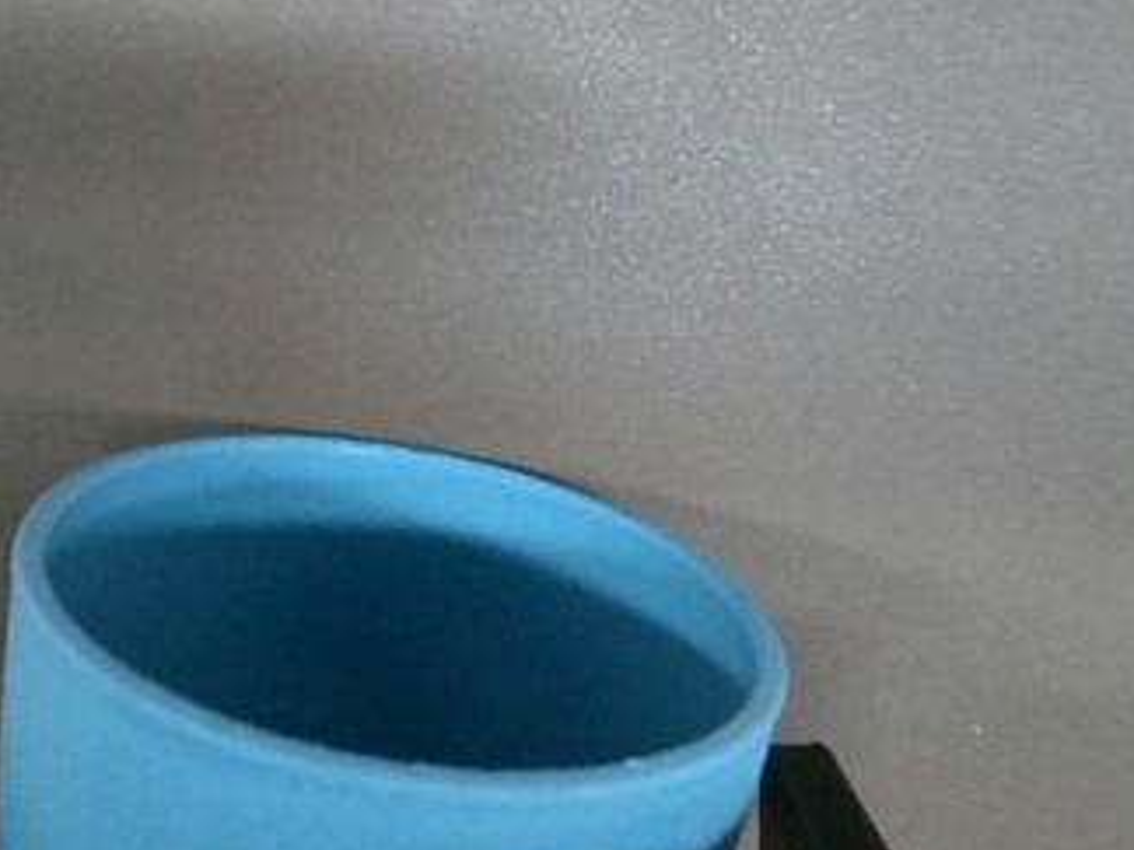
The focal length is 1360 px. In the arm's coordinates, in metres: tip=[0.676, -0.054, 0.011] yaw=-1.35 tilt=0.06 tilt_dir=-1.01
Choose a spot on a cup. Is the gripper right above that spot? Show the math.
Cup: pixel (379, 806)
Where the gripper would land: (364, 774)
Error right in the image ~ 0.002 m
Error up in the image ~ 0.022 m, ignoring height (the point only appears below the landing spot because of the viewpoint)
Image right, in the arm's axes = (cos(yaw), sin(yaw)) = (cos(-1.35), sin(-1.35)) = (0.219, -0.976)
Image up, in the arm's axes = (-sin(yaw), cos(yaw)) = (0.976, 0.219)
Move = error right * image right + error up * image up = 0.002 * (0.219, -0.976) + 0.022 * (0.976, 0.219) = (0.022, 0.003) m
Target = tip + move = (0.676, -0.054) + (0.022, 0.003) = (0.698, -0.051) m
Distance to move = sqrt(0.022**2 + 0.003**2) = 0.022 m
Lined up (within 0.02 m)? 0.022 >= 0.02, so no
